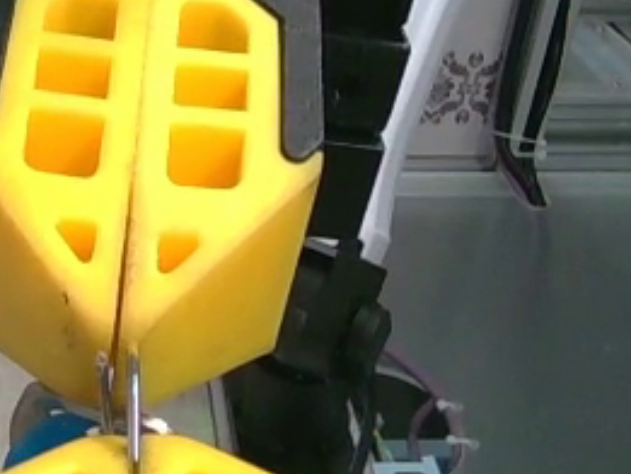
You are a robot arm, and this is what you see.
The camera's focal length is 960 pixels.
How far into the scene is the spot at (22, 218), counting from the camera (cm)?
11.3 centimetres, roughly.
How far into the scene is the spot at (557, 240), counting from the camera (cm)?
80.9 centimetres, roughly.
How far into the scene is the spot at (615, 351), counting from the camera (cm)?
70.9 centimetres, roughly.
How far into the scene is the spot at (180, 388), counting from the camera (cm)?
12.5 centimetres, roughly.
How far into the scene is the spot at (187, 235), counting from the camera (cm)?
11.9 centimetres, roughly.
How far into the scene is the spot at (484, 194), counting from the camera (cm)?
85.2 centimetres, roughly.
